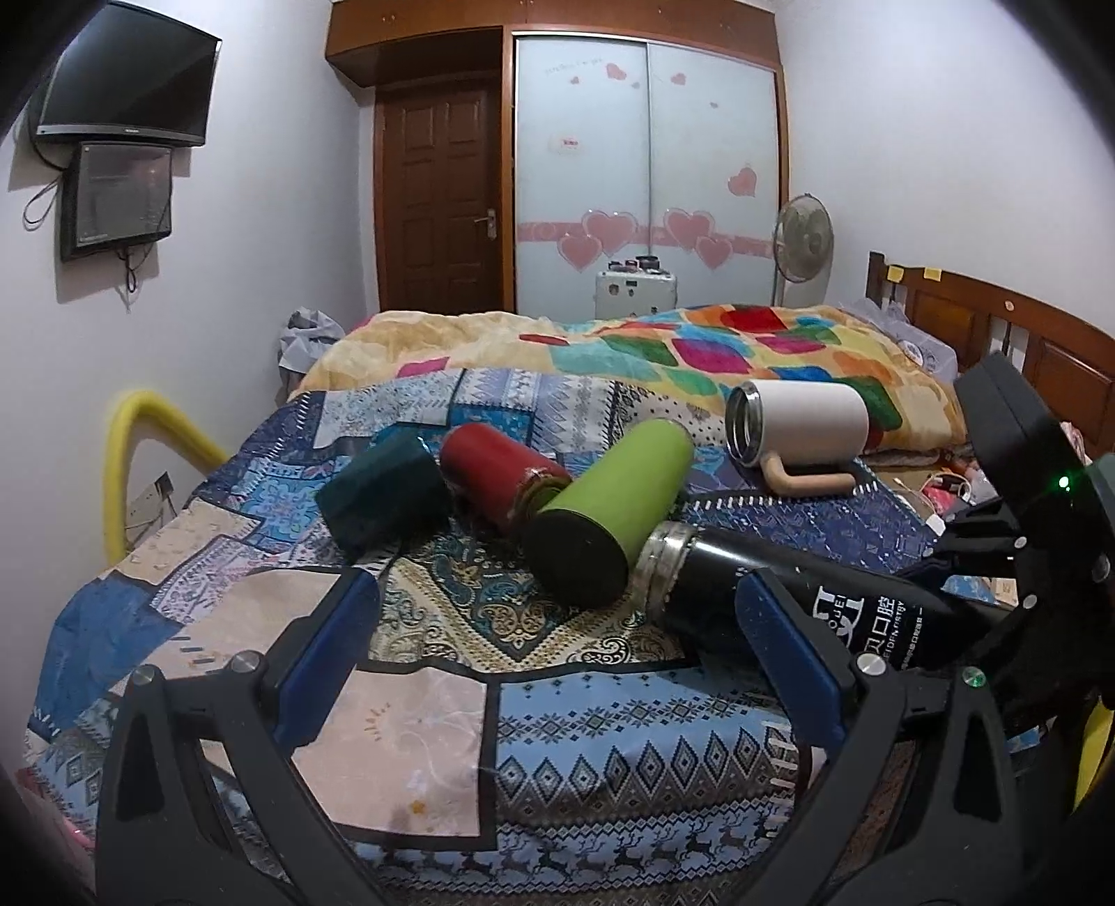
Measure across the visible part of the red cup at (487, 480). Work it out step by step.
True span ≈ 5.8 cm
Opposite edges: (468, 502), (522, 444)
Span in the image = √((522 - 468)² + (502 - 444)²) = 79 px
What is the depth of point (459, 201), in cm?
236.7
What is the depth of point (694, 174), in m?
1.83
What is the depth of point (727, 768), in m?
0.13
